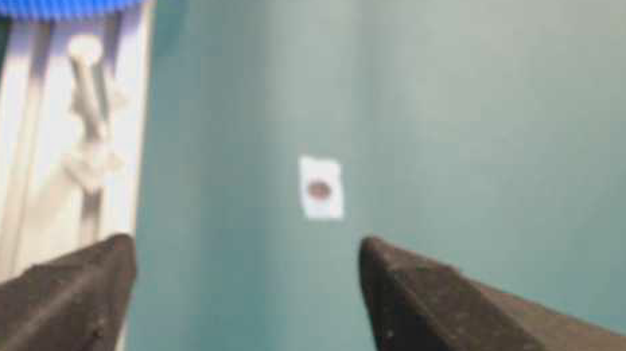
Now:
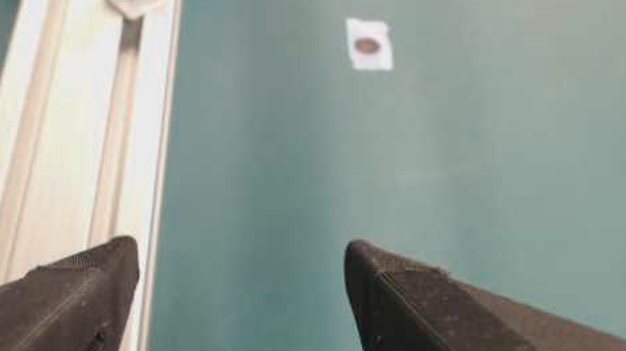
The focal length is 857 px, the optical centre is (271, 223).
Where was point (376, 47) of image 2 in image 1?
[328, 192]
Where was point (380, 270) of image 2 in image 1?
on the gripper
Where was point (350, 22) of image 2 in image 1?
[305, 161]
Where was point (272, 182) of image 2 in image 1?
[226, 349]
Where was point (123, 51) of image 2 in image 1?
[83, 223]
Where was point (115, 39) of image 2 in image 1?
[75, 211]
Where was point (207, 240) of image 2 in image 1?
out of view
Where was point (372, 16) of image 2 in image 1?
[325, 154]
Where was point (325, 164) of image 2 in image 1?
[275, 328]
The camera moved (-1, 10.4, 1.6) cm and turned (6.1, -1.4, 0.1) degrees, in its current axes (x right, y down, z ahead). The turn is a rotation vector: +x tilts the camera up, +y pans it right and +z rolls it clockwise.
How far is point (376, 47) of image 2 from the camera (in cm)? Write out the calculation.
In image 1: (328, 192)
Lens distortion: small
With the camera's turn undone = (328, 192) rotated by (-6.1, 1.4, -0.1) degrees = (349, 283)
Parallax in y = 283 - 47 = 236 px
Pixels from centre = 283 - 223 = 60 px
Depth = (focal length × move down - pixels from centre × move ahead) / parallax = (857 × 10.4 - 60 × 1.6) / 236 = (8912.8 - 96) / 236 = 8816.8 / 236 = 37.4 cm
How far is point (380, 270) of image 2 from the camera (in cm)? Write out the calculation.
In image 1: it moves with the camera, so can't triangulate
Depth ≈ 13.5 cm
